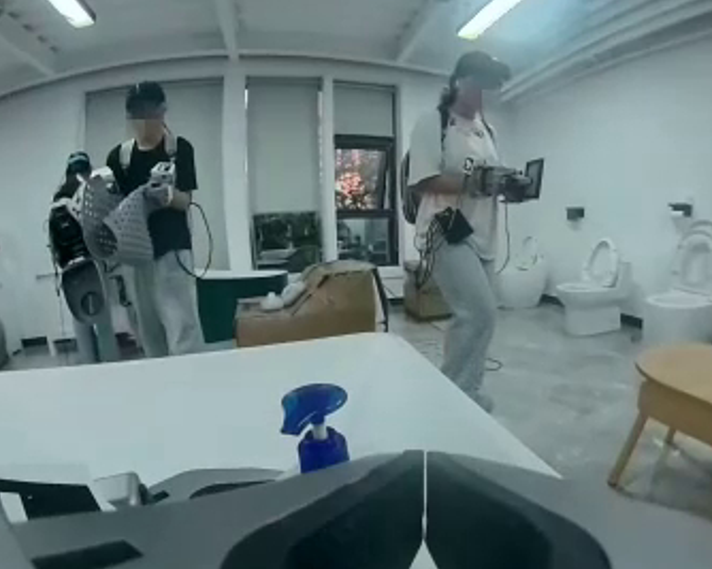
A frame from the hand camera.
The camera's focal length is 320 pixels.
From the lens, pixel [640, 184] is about 1.95 m away.
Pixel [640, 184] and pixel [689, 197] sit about 0.46 m from each other.
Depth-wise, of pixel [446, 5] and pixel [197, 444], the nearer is pixel [197, 444].
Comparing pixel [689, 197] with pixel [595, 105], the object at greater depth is pixel [595, 105].
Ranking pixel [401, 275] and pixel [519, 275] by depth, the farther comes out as pixel [401, 275].
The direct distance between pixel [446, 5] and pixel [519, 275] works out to 2.48 m.
